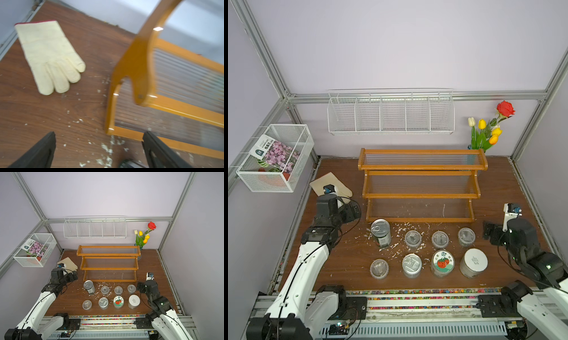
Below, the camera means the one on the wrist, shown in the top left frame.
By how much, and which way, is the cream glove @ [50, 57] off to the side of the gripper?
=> 14.0 centimetres left
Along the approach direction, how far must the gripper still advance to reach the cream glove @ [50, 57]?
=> 21.4 centimetres
